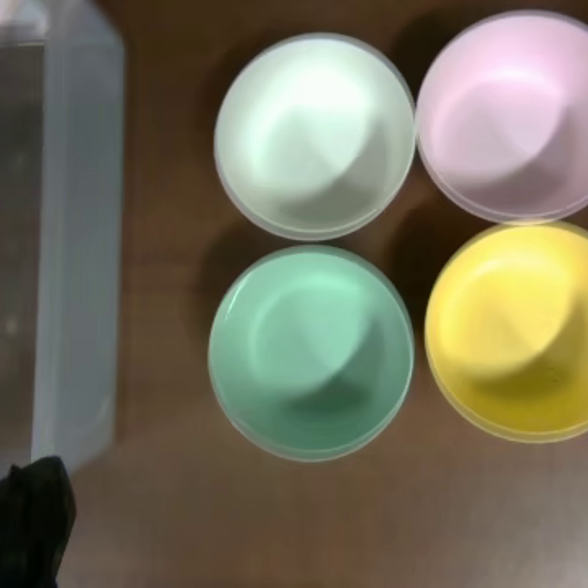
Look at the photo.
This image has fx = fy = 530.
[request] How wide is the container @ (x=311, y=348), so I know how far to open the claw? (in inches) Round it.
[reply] I'd estimate 5 in.
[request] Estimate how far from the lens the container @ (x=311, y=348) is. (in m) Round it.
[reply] The depth is 0.35 m.
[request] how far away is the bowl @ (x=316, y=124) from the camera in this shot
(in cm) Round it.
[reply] Close to 36 cm.
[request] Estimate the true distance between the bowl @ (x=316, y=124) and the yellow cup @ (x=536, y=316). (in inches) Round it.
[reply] 8 in
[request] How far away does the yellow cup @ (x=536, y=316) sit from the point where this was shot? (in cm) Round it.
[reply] Roughly 34 cm.
